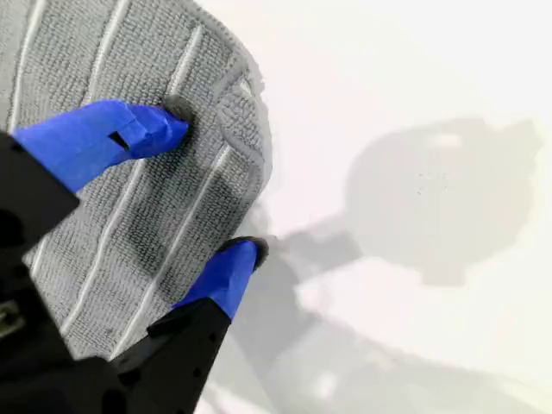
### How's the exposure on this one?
It's bright, with the white surface close to blown out on the right.

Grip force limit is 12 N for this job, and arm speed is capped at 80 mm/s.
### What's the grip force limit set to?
12 N

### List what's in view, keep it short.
Striped grey cloth, gripper fingers, white surface, shadows

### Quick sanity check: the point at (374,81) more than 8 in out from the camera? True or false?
false

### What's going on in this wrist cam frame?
A black gripper with blue-covered fingertips is at a grey cloth with pale stripes on a white surface, with shadows cast to the right.

